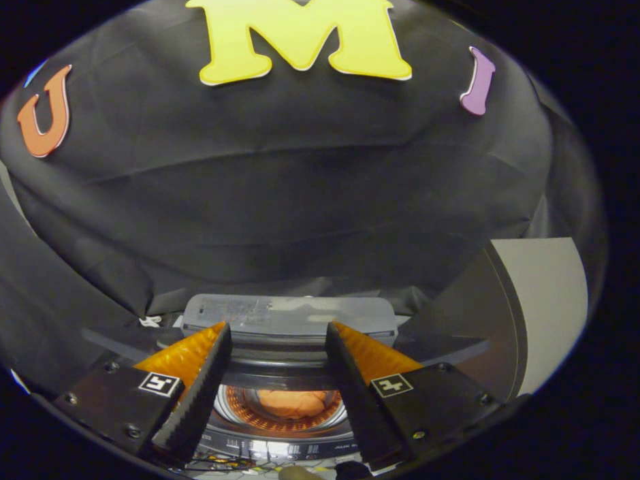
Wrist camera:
- which nearer point [297, 270] or point [417, 280]: point [297, 270]
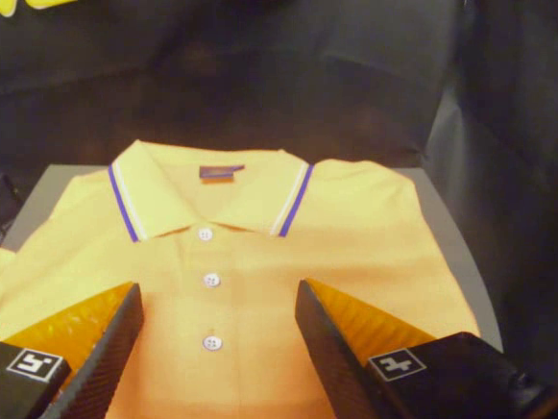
- which nearer point [228, 150] or point [398, 36]: point [398, 36]
